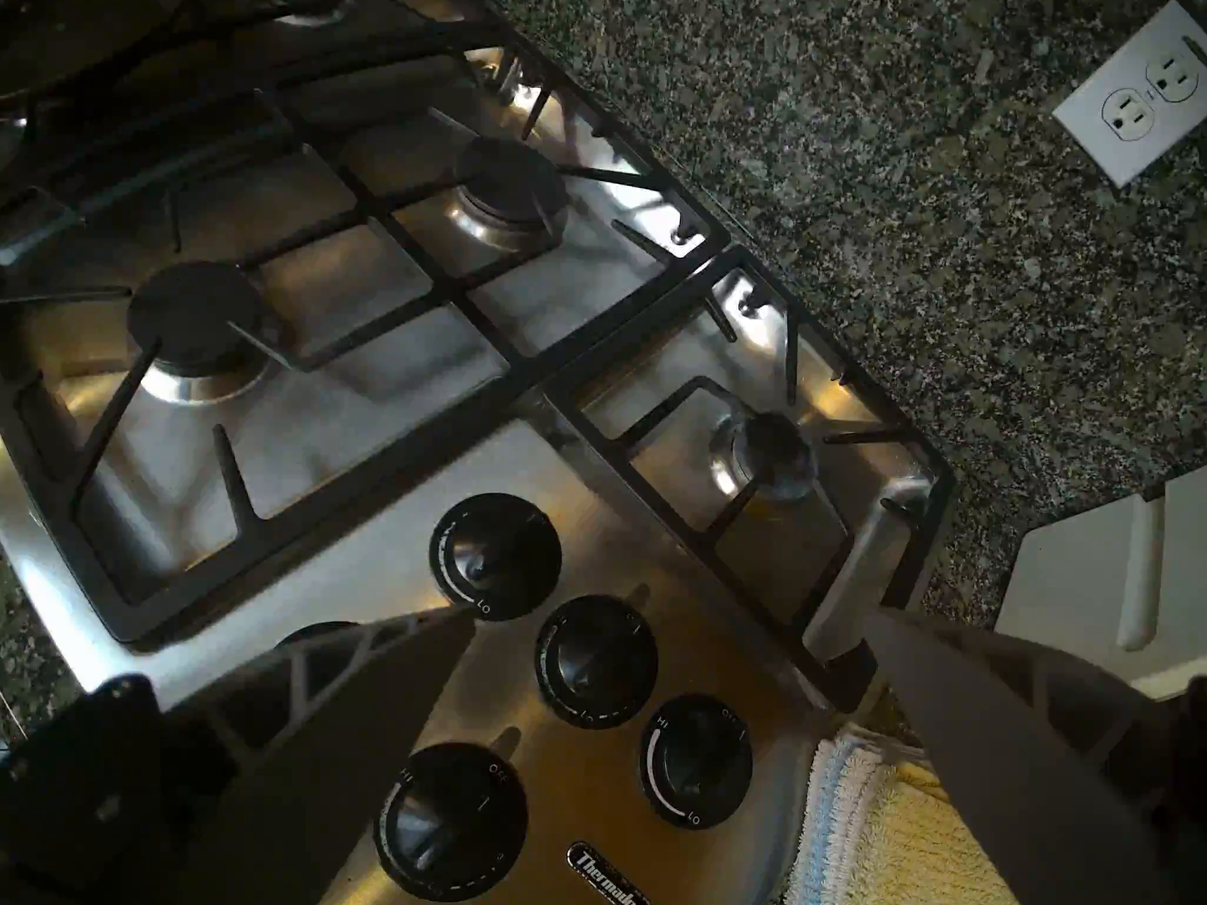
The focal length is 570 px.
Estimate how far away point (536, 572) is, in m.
0.298
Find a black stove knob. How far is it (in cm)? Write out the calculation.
Location: (697, 751)
Opposite edges: (695, 694), (695, 829)
Span in pixels = 829 − 694 = 135 px
Physical span ≈ 6.8 cm
Distance = focal length × physical span / span in pixels = 570 × 6.8 / 135 = 28.7 cm
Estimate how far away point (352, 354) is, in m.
0.330
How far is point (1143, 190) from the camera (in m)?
0.323
